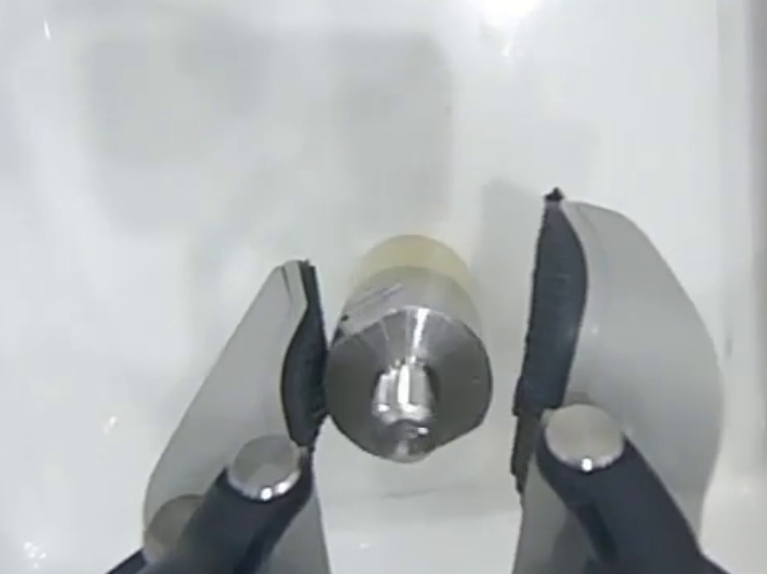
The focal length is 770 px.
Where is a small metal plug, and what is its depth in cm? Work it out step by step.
Position in the image: (402, 380)
Endpoints: (330, 348), (484, 348)
Size in the image = 484 - 330 = 154 px
Actual size: about 2.2 cm
Depth = focal length * actual size / size in the image = 770 * 2.2 / 154 = 11.0 cm
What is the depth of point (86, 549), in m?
0.170
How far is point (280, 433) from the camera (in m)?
0.095
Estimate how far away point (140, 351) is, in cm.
15.8
